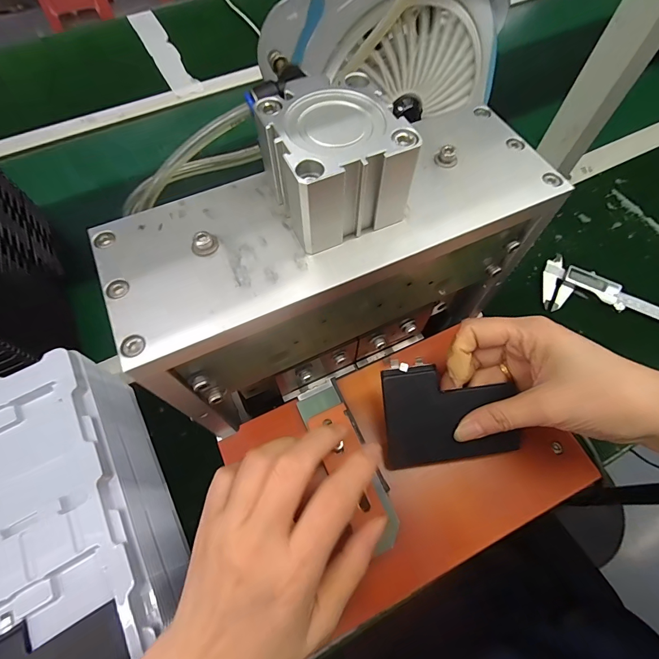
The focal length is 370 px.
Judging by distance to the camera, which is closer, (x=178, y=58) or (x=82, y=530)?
(x=82, y=530)

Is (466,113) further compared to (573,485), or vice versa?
(573,485)

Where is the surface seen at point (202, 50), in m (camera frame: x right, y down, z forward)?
(-0.292, -0.641, 0.841)

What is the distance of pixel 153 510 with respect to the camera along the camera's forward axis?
0.971 feet

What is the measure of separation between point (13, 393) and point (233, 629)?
291 mm

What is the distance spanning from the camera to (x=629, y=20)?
336mm

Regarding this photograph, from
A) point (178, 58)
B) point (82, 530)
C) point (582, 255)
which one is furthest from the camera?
point (178, 58)

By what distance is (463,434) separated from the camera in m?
0.236

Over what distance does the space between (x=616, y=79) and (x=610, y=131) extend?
0.585 m

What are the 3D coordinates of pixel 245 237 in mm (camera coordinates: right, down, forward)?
(-39, -43, 170)

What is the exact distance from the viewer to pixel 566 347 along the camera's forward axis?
0.210 m

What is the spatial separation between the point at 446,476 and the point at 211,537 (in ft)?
0.505

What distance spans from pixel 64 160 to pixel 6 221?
180 millimetres

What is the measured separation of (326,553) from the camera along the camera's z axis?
16.9 centimetres

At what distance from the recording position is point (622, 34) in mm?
344

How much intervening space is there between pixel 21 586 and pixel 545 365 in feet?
1.144

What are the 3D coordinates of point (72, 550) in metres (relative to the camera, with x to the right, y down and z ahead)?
(-0.167, 0.143, 0.237)

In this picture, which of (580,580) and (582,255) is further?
(582,255)

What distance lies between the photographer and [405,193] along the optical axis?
0.160m

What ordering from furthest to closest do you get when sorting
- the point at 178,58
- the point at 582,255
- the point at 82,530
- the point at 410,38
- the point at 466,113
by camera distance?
the point at 178,58
the point at 582,255
the point at 410,38
the point at 82,530
the point at 466,113

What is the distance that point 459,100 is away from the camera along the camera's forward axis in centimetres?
39.6

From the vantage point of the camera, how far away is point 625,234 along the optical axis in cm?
47.9

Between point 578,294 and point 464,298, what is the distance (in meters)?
0.240
